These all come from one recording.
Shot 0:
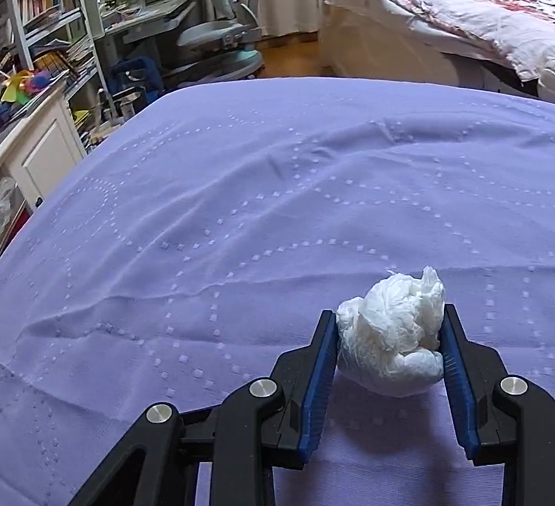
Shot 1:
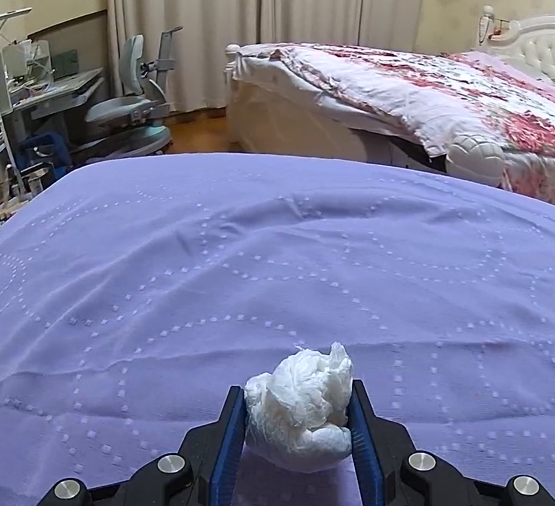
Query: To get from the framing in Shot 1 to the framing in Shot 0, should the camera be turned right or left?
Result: Left.
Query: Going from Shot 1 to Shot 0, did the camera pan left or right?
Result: Left.
